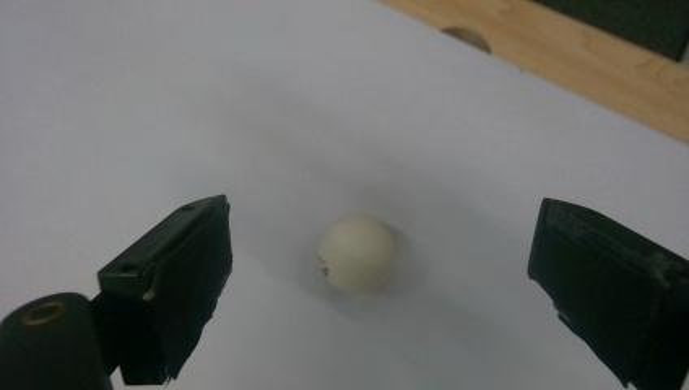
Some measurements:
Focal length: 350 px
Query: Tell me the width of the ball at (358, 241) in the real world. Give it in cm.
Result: 3.7 cm.
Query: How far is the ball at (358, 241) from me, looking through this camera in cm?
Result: 17.2 cm.
